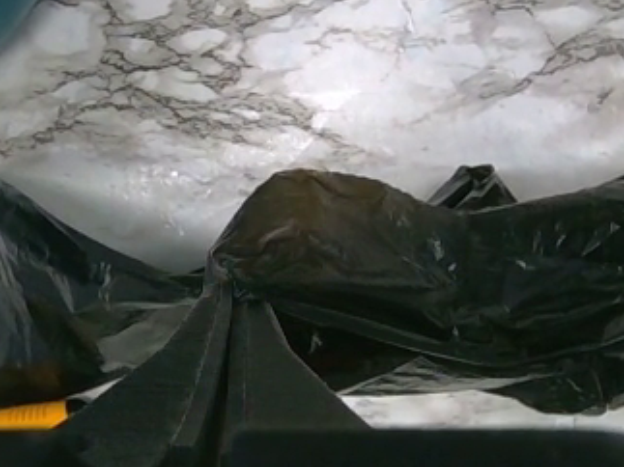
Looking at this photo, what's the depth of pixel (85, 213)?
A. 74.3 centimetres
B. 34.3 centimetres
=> B.
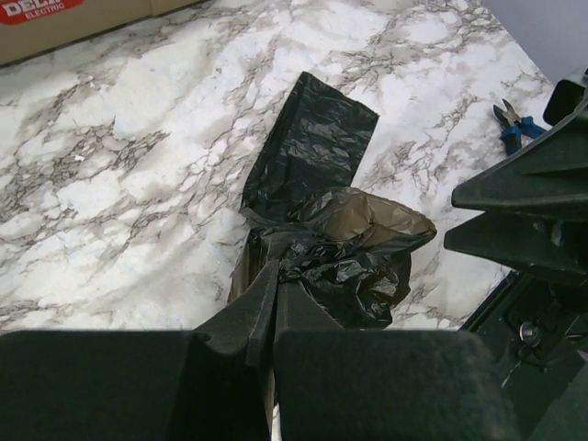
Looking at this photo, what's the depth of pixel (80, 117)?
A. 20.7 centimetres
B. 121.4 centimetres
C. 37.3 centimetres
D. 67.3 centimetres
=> C.
